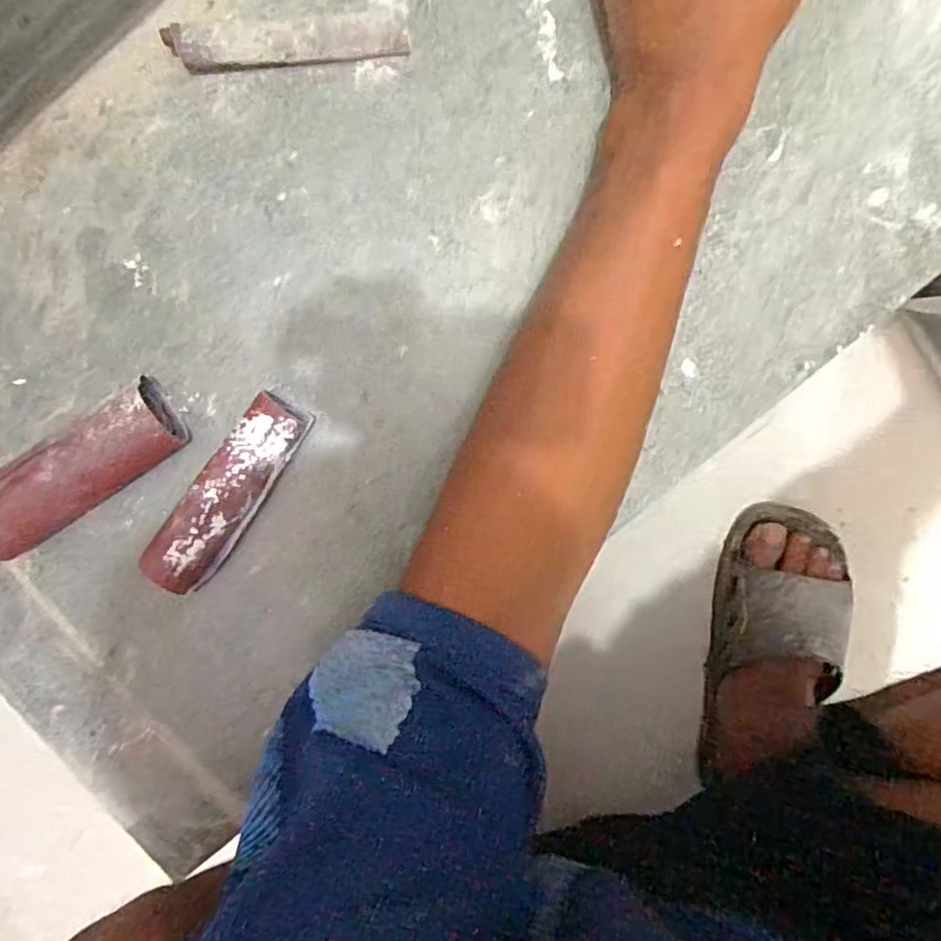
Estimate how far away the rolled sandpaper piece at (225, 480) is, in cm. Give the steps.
Edges: (290, 404), (161, 589)
Real size ~ 10.4 cm
Size in the image = sqrt((290 - 161)**2 + (589 - 404)**2) = 226 px
Focal length ~ 630 px
Depth = focal length * real size / size in the image = 630 * 10.4 / 226 = 29.0 cm
